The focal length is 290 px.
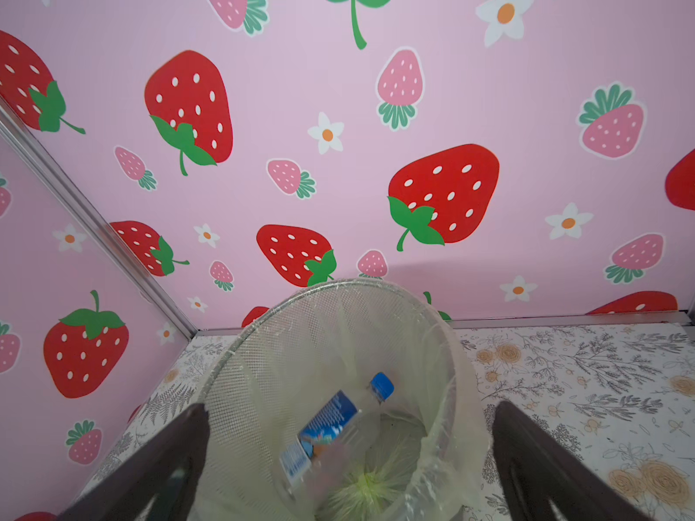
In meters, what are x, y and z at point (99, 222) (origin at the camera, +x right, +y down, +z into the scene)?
(-0.623, -0.090, 0.741)

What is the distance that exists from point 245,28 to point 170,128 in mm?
242

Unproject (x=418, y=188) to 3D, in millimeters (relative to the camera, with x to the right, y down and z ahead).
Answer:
(123, -117, 499)

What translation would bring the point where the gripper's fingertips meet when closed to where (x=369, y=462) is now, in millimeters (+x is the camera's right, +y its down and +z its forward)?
(33, 245, 365)

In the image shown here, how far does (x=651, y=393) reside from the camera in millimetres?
420

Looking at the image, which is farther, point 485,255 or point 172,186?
point 172,186

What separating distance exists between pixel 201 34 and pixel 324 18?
201 mm

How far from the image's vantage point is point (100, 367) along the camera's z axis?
0.733 meters

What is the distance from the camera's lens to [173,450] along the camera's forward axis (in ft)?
0.259

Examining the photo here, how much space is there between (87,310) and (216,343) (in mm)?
305

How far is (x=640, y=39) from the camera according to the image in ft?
1.072

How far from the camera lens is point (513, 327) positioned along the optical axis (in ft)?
1.878

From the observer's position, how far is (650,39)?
32.5 centimetres

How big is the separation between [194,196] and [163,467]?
0.656 metres

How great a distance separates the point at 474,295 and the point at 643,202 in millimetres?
287

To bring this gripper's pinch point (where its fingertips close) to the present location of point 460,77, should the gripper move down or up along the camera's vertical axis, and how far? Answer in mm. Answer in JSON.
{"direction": "up", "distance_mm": 281}

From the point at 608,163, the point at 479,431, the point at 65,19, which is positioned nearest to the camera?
the point at 479,431

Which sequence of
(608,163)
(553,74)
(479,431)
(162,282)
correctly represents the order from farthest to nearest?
(162,282), (608,163), (553,74), (479,431)

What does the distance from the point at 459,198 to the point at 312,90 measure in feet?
0.942

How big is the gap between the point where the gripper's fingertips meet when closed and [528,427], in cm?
5.1

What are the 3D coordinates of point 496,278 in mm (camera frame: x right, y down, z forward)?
(290, 33, 564)

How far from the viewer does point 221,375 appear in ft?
1.120

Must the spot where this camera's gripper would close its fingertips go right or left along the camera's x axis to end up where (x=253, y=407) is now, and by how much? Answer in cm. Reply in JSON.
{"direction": "left", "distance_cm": 11.8}

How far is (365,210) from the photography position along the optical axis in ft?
1.809

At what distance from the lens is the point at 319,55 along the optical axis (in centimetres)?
41.9

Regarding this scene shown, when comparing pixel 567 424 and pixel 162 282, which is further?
pixel 162 282

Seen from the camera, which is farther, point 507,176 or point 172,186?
point 172,186
